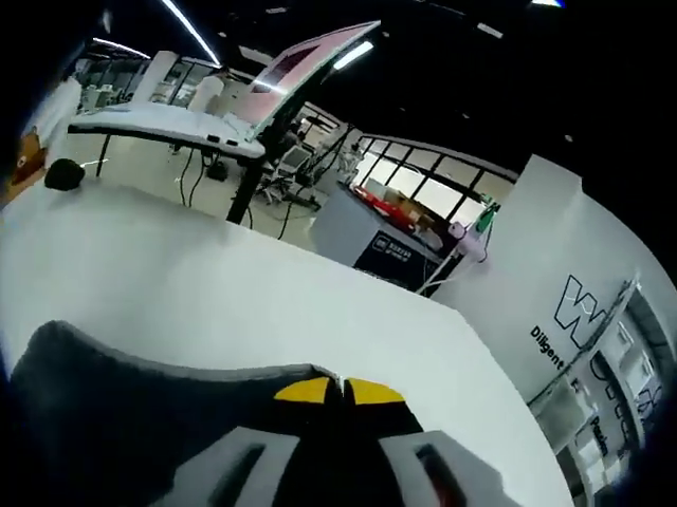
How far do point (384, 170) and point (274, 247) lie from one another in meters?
5.036

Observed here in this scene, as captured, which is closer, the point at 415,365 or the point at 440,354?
the point at 415,365

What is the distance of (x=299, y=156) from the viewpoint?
2.723 metres

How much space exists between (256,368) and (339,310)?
16.3cm

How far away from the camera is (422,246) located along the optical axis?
2.008 m

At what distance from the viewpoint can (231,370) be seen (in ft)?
0.468

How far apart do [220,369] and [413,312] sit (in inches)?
16.12

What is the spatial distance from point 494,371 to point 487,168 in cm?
345.1

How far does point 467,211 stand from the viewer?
112.02 inches

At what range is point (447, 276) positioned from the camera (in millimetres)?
2202

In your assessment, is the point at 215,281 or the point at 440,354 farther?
the point at 440,354

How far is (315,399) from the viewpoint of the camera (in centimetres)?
8.2

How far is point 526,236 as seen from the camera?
1.677 m

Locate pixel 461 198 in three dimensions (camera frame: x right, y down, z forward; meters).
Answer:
(1.916, -1.182, 2.969)

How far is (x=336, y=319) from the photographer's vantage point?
0.929ft

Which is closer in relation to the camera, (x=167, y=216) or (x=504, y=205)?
(x=167, y=216)

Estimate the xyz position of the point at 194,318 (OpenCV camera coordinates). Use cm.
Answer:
(-12.4, 3.8, 15.9)
